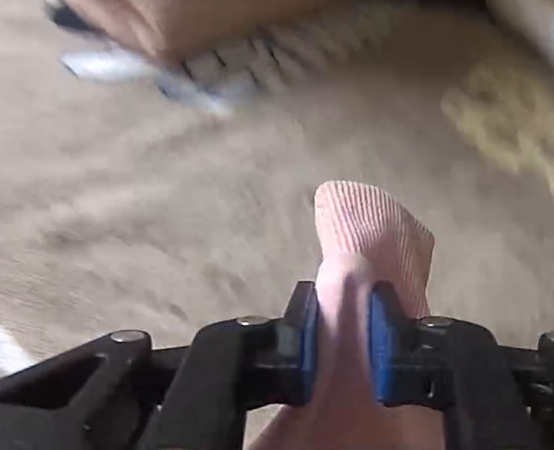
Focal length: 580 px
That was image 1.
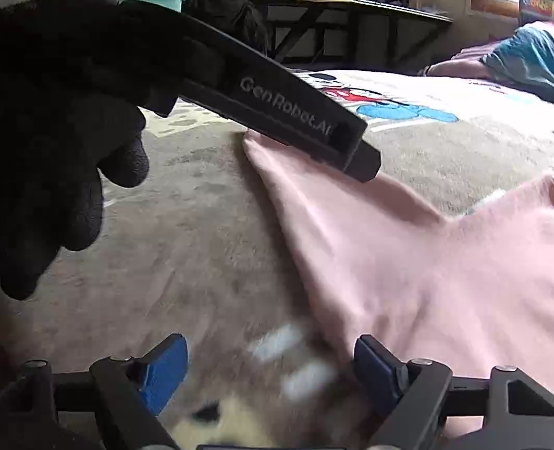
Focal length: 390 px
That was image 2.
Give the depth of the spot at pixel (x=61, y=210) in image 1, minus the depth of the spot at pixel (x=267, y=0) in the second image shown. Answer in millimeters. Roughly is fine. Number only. -1055
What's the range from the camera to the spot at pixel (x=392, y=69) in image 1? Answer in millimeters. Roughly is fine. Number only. 383
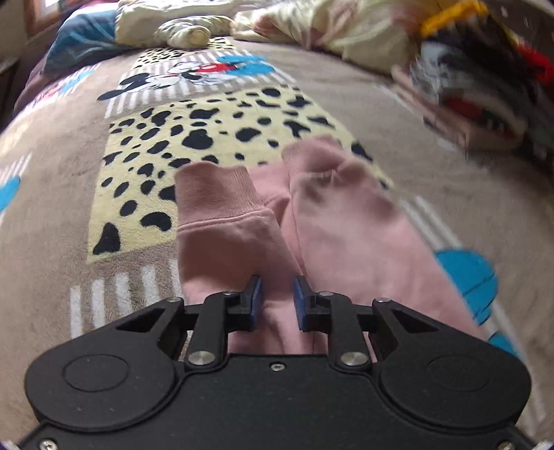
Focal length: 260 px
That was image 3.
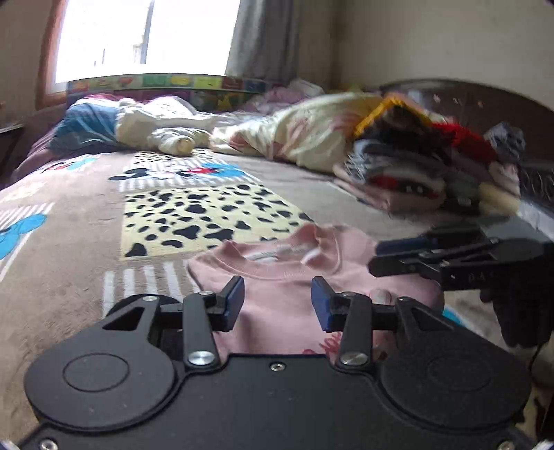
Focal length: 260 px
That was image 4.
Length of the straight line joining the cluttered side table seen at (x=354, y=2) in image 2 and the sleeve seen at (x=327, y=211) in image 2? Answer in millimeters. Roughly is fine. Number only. 1242
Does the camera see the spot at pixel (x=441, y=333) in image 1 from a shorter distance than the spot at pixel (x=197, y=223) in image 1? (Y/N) Y
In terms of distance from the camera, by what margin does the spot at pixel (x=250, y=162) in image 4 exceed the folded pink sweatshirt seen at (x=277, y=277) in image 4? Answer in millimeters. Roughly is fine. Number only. 626
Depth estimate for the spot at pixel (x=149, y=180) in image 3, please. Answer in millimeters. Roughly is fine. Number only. 230
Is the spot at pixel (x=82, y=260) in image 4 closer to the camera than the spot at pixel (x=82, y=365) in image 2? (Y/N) N
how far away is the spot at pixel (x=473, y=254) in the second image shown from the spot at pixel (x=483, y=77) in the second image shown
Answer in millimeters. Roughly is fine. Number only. 1220
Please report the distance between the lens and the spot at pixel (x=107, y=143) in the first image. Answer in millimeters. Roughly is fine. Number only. 266
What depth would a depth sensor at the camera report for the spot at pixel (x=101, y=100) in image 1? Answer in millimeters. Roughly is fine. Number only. 283
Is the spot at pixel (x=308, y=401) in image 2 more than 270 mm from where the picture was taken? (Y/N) N
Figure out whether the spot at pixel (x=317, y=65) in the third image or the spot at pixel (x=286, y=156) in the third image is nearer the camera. spot at pixel (x=286, y=156) in the third image
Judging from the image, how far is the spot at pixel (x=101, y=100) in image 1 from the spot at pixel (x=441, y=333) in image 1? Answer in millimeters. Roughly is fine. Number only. 234
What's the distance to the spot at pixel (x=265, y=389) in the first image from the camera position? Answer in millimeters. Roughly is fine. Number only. 98
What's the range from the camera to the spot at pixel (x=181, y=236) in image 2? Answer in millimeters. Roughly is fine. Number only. 240
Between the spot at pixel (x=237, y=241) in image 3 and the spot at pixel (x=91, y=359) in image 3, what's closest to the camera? spot at pixel (x=91, y=359) in image 3
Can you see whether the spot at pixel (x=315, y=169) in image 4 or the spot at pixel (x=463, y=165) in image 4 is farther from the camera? spot at pixel (x=315, y=169) in image 4
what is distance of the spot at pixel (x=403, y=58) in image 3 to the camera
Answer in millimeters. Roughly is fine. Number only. 399
